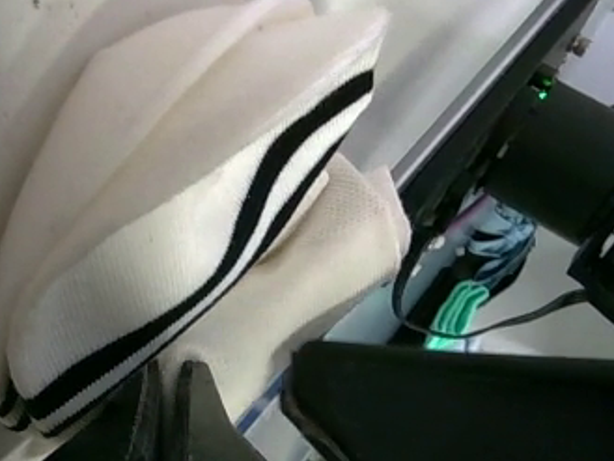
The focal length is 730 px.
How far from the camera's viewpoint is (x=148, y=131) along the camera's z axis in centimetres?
8.5

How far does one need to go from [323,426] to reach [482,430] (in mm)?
30

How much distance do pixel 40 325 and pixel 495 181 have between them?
12.17 inches

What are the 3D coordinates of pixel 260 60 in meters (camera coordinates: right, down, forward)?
(-0.006, -0.022, 0.095)

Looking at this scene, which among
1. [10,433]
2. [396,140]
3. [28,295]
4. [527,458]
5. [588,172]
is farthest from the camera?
[588,172]

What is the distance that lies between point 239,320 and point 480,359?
49 millimetres

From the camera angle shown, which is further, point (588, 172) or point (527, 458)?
point (588, 172)

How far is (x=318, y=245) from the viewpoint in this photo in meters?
0.152

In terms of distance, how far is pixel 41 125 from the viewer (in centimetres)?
8.3

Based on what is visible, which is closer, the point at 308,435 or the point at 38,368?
the point at 38,368

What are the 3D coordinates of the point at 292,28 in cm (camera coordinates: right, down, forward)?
(-0.2, -2.7, 10.1)

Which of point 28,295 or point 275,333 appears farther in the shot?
point 275,333

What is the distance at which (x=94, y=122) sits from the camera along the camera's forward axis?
8.2 cm

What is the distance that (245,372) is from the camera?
0.147m

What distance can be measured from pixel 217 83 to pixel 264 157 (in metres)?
0.012

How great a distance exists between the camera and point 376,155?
0.791 feet

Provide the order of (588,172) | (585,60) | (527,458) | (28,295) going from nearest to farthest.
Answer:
(28,295) < (527,458) < (588,172) < (585,60)

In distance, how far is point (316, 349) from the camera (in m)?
0.153

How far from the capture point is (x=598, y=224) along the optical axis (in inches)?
14.01

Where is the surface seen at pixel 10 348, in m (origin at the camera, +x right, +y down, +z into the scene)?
(-0.039, 0.015, 0.090)

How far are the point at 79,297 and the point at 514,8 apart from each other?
0.253 meters

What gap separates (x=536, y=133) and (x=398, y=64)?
0.172m

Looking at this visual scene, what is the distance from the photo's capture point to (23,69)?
0.075 m
